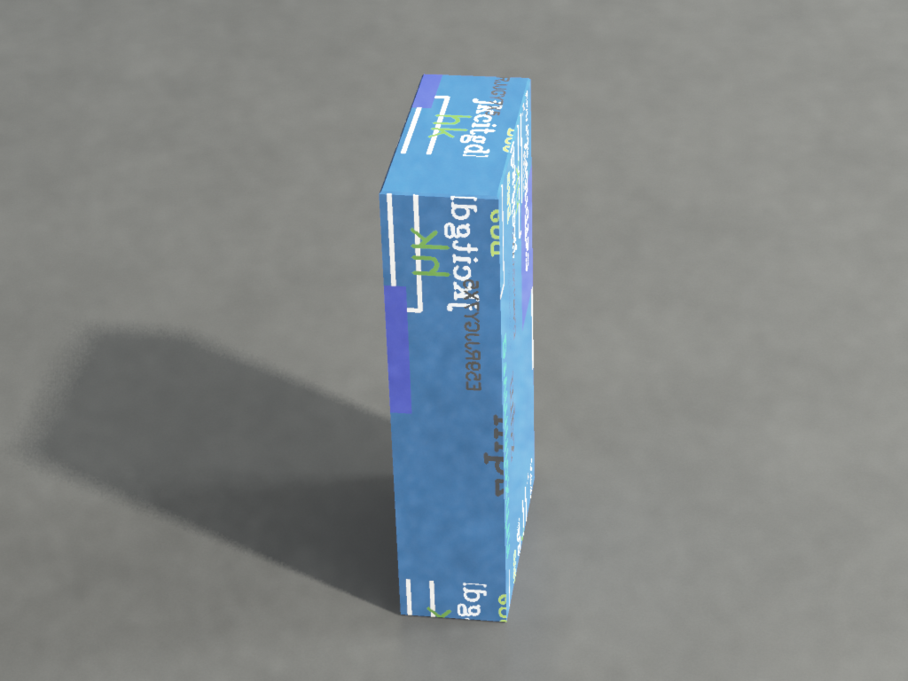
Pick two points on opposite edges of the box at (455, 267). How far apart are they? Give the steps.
Real size ≈ 19.6 cm
Edge pixels: (454, 75), (459, 618)
Apparent size = sqrt((459 - 454)^2 + (618 - 75)^2) = 543 px
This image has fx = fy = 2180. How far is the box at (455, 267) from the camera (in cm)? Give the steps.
Distance from the camera = focal length * real size / apparent size = 2180 * 19.6 / 543 = 78.7 cm
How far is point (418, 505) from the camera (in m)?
0.773
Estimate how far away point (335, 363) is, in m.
0.948
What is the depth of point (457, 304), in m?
0.726
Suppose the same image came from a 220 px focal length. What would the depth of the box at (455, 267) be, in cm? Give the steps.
Distance from the camera = focal length * real size / apparent size = 220 * 19.6 / 543 = 7.9 cm
